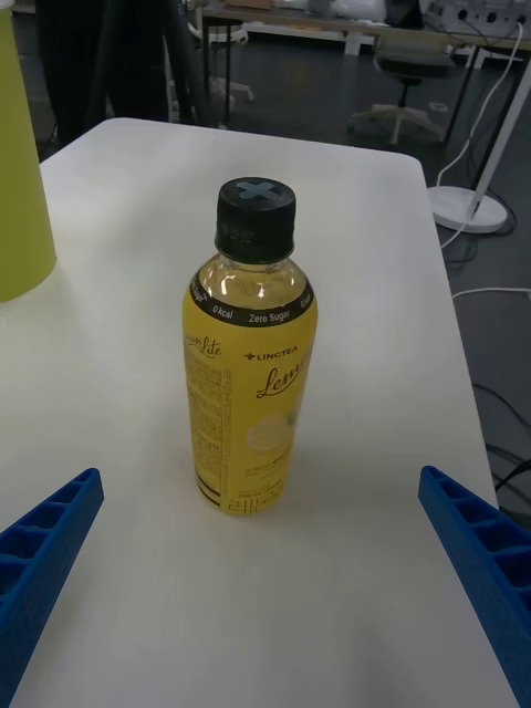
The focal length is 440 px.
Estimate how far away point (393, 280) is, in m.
0.497
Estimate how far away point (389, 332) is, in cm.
42.9
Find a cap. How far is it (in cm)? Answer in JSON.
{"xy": [249, 219], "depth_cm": 15.7}
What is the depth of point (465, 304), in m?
1.769
